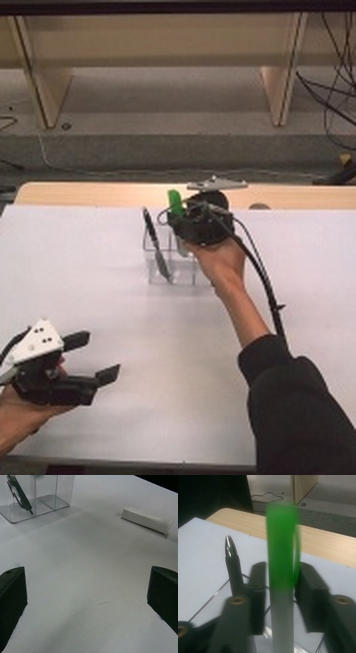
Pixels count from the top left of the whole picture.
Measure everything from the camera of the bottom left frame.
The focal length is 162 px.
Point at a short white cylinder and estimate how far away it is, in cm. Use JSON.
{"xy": [145, 519], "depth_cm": 29.6}
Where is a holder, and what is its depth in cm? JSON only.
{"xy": [29, 501], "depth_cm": 24.5}
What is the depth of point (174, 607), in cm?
8.0
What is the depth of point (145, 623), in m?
0.169
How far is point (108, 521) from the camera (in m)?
0.305
